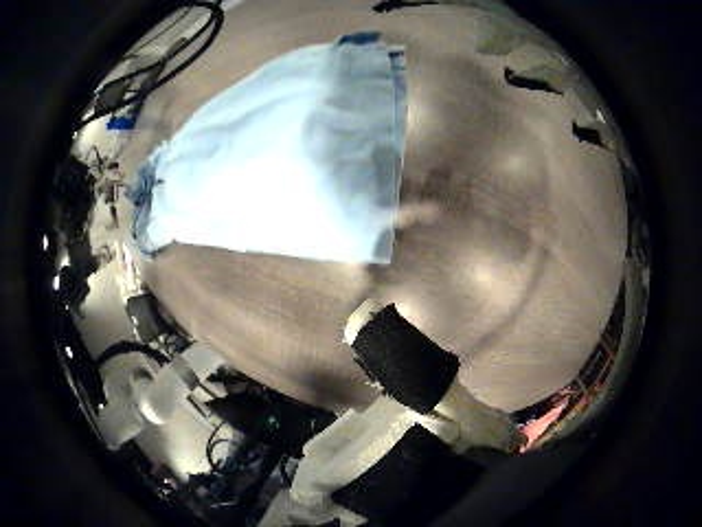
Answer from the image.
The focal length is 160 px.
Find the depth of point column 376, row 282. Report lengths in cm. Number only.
13.7
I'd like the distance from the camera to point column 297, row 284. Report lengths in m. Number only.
0.155
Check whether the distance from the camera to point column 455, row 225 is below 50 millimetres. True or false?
False.
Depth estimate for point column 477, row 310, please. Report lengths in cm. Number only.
12.2
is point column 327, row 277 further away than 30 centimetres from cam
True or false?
False.
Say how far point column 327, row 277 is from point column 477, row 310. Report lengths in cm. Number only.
14.1
